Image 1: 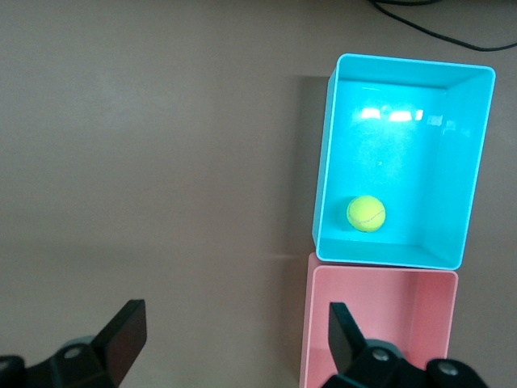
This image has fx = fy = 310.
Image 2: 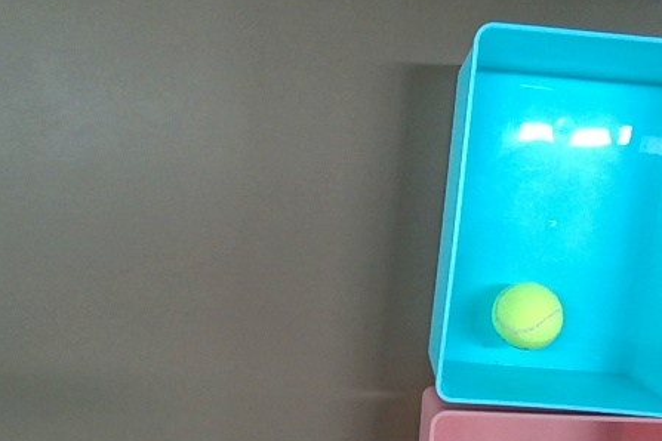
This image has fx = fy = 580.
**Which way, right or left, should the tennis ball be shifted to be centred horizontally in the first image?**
left

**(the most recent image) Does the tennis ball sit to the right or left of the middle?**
right

